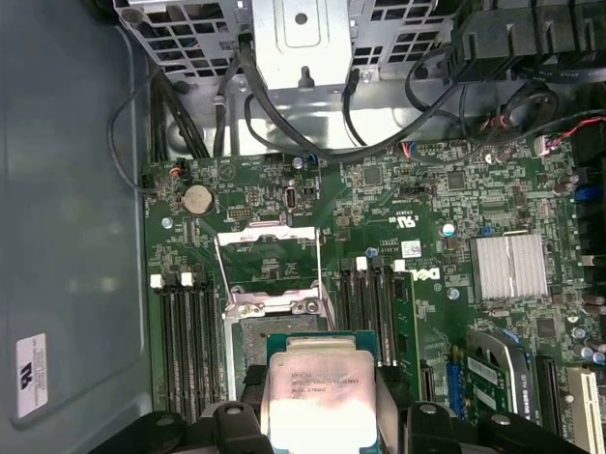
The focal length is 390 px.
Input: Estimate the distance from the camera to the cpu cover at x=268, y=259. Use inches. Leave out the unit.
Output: 10.5
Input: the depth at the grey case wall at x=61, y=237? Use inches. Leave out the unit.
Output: 7.0
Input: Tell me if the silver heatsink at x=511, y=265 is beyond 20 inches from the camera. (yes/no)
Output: no
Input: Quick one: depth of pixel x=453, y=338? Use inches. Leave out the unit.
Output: 10.2
